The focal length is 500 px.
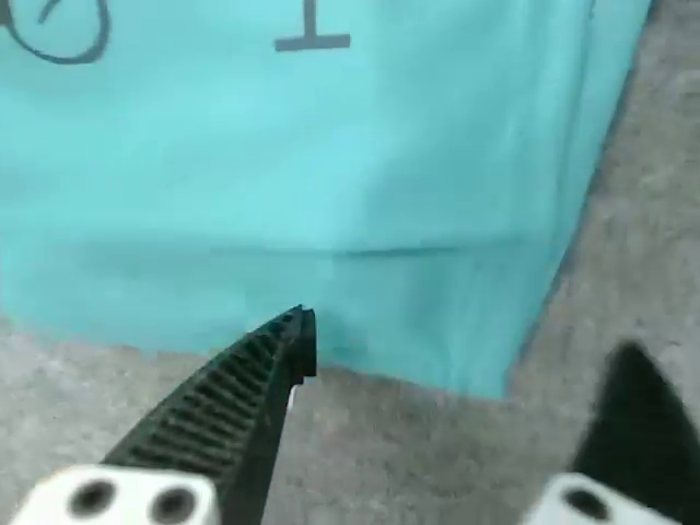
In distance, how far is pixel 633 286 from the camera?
14.6cm

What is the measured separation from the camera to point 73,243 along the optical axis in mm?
165

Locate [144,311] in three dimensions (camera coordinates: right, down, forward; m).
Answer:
(-0.068, 0.019, 0.171)

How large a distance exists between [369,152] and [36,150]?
0.10 meters

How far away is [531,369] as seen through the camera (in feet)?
0.53

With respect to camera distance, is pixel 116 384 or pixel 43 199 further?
pixel 116 384

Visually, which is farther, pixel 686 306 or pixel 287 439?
pixel 287 439

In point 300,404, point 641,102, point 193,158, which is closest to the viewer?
point 641,102

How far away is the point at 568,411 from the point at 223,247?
12.4 cm

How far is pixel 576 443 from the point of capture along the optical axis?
168 millimetres

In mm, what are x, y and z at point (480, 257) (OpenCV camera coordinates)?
(40, 0, 145)

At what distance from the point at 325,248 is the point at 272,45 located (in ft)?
0.19

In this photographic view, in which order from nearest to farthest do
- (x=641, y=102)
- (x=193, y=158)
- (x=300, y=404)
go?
(x=641, y=102), (x=193, y=158), (x=300, y=404)

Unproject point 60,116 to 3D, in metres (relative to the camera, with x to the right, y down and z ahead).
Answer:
(-0.086, -0.042, 0.151)

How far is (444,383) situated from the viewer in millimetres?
166

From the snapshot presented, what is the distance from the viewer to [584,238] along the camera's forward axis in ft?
0.47

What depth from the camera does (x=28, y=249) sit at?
0.17 metres

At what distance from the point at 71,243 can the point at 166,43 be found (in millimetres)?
73

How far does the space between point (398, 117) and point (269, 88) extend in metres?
0.04

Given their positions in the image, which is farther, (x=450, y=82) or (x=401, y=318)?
(x=401, y=318)

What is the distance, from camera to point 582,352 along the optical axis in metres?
0.16

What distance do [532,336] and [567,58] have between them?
81mm

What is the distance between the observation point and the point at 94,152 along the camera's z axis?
15.3cm
